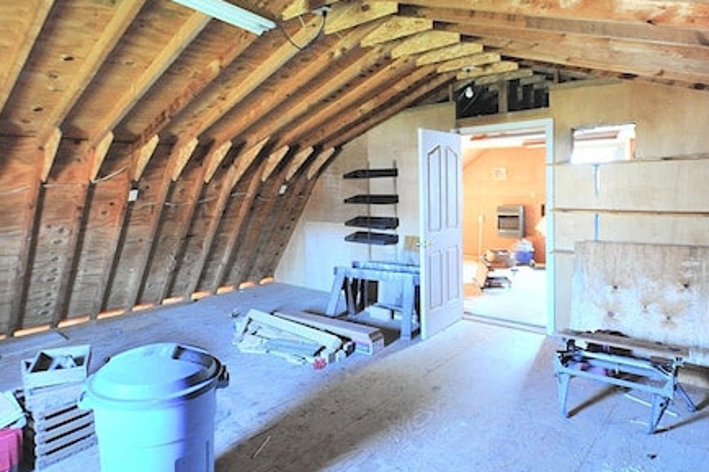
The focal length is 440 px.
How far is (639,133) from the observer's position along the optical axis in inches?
167

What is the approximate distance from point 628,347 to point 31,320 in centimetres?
569

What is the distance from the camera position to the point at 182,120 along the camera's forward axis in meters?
3.80

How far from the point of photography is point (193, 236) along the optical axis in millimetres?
5410

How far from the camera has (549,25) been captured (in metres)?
2.66

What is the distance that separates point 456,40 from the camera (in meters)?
3.46

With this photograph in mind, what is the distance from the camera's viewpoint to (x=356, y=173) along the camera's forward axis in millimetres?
6101

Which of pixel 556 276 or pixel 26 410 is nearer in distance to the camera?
pixel 26 410

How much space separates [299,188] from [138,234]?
7.76 feet

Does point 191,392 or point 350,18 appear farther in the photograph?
point 350,18

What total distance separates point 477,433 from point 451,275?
7.47 ft

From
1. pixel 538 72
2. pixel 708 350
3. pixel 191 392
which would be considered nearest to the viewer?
pixel 191 392

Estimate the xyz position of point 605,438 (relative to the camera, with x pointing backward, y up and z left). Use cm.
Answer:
(-316, -131, -162)

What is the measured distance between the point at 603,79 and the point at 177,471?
4675 mm

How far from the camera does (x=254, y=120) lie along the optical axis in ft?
13.4

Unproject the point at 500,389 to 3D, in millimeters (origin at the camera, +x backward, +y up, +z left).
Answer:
(-3804, -1223, -1163)

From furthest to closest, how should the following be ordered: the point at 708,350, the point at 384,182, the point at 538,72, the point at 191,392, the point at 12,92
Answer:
the point at 384,182 → the point at 538,72 → the point at 708,350 → the point at 12,92 → the point at 191,392

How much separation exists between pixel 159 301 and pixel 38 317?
1.40m

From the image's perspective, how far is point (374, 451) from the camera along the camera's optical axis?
2.95 m

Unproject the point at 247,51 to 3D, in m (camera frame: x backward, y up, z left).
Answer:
(-3.11, 1.37, 0.80)

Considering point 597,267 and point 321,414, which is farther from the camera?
point 597,267

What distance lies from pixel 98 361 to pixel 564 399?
13.1 feet

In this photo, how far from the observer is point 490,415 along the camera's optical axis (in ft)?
11.2
